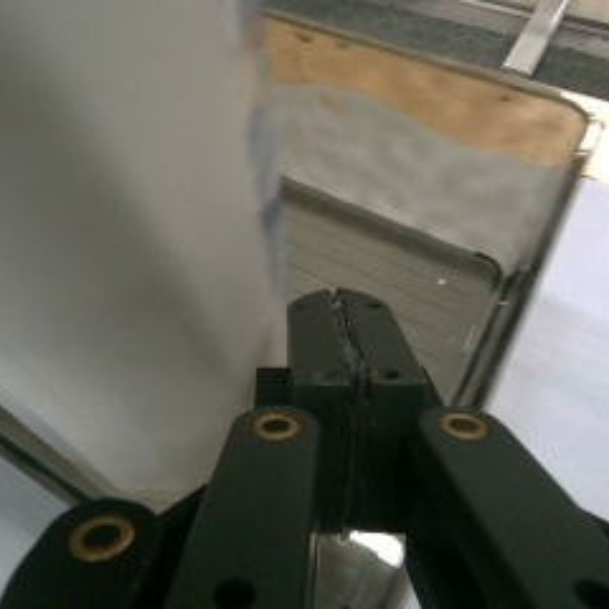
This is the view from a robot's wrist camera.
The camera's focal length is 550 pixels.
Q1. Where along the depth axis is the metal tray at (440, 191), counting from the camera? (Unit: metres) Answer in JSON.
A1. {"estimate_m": 0.204}

